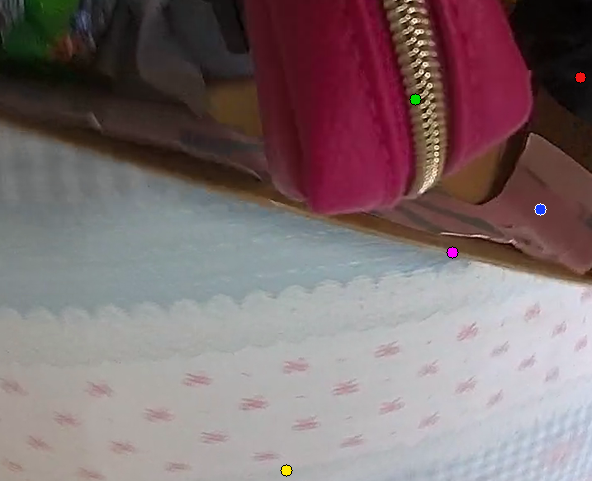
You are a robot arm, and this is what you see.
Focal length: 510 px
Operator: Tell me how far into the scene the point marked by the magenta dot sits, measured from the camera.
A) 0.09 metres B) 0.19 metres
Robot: B
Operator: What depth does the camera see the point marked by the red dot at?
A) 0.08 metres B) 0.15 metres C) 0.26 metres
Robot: B
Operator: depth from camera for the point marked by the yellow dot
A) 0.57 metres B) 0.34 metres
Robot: B
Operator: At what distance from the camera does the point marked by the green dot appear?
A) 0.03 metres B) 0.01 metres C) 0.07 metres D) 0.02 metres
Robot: C
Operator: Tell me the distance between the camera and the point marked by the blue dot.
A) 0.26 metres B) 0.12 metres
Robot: A
